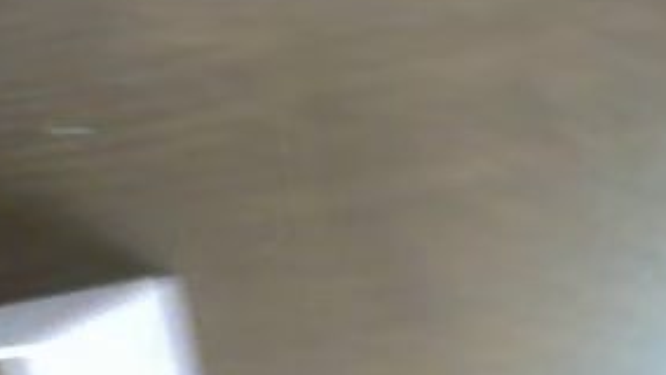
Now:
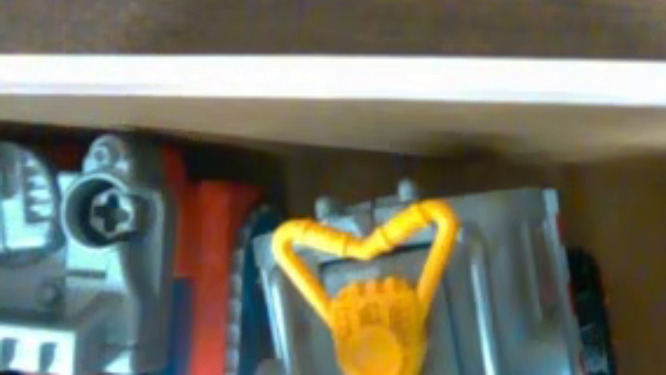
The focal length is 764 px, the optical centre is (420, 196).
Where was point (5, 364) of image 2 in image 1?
out of view
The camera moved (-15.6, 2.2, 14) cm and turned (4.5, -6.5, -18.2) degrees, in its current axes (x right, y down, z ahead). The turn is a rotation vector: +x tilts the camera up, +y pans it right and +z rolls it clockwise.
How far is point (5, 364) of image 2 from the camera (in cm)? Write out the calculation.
Same point in image 1: out of view, so can't triangulate
Depth by eye ≈ 12.3 cm
